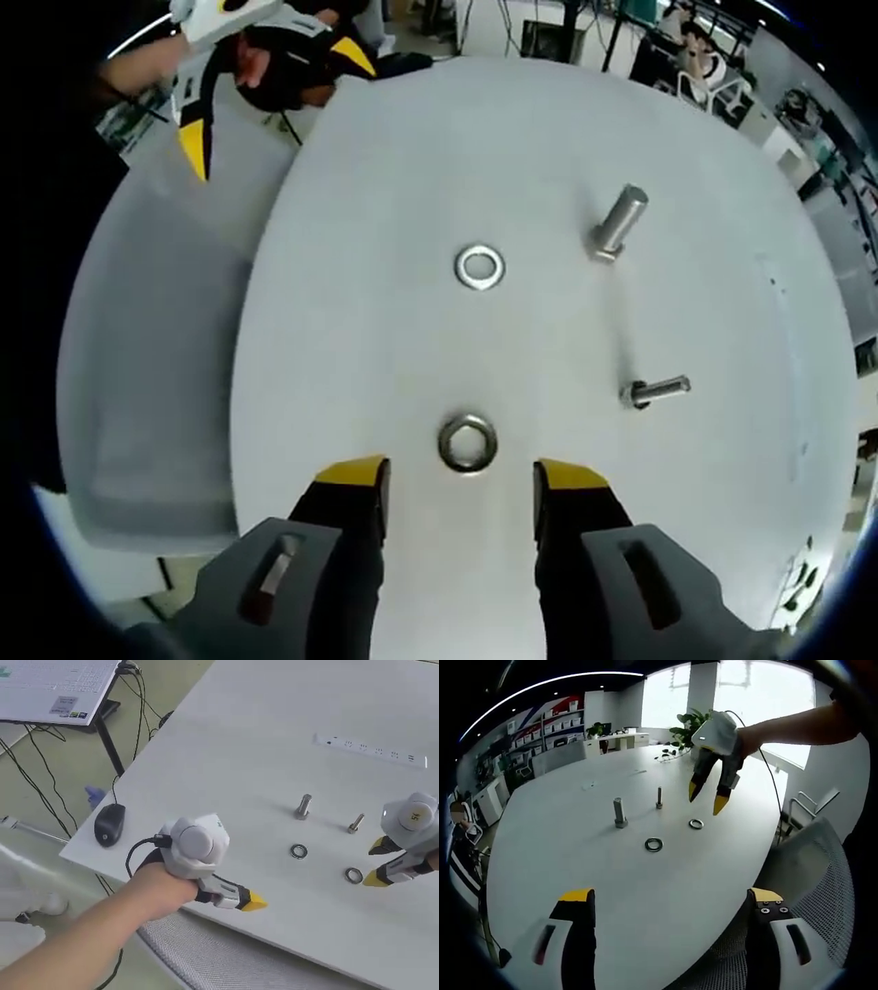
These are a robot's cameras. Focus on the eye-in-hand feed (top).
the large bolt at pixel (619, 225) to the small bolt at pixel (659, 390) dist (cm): 11.2
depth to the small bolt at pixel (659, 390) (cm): 13.5
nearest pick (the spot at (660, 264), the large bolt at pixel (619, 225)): large bolt at pixel (619, 225)
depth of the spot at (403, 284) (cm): 20.2
